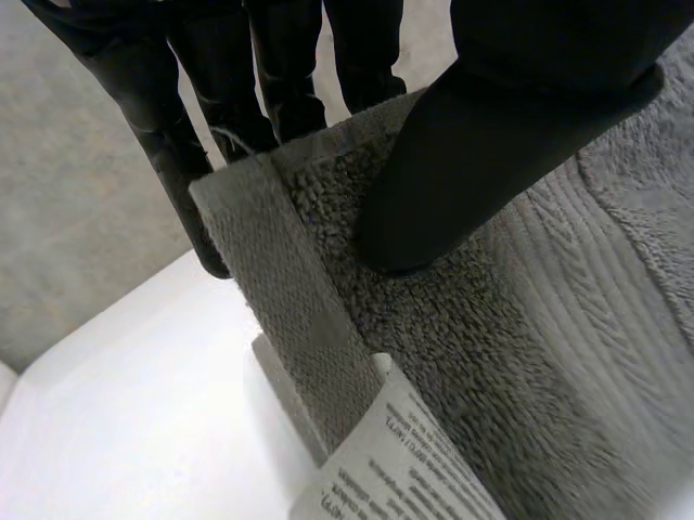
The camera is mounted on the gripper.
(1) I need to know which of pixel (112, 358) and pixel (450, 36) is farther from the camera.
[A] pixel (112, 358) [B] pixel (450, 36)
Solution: [B] pixel (450, 36)
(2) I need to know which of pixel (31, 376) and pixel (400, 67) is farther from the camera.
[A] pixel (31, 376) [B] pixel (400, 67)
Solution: [B] pixel (400, 67)
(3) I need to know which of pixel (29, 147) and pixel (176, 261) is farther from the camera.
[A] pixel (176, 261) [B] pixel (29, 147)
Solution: [A] pixel (176, 261)
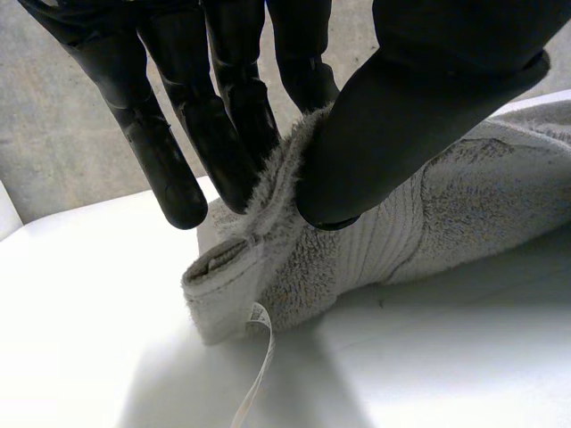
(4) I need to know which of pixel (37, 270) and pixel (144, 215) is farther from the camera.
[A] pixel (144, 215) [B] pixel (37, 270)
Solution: [A] pixel (144, 215)
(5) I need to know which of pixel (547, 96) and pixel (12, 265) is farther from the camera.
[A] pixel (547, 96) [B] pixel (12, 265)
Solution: [A] pixel (547, 96)
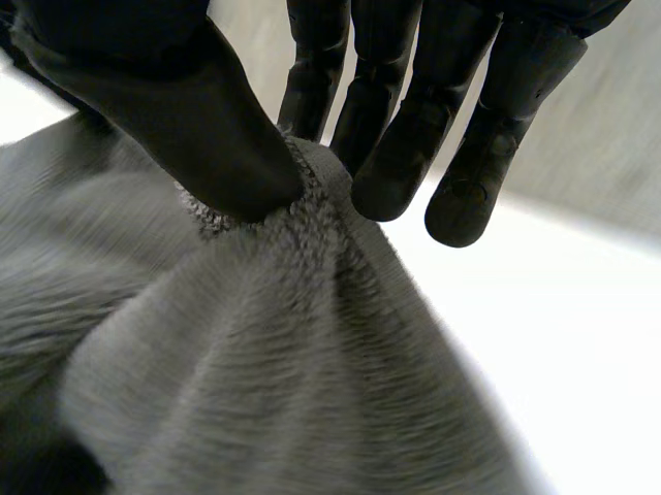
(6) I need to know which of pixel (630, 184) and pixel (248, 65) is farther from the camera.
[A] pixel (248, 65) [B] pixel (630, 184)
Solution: [A] pixel (248, 65)
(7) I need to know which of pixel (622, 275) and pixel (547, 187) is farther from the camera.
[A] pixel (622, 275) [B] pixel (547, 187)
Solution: [B] pixel (547, 187)
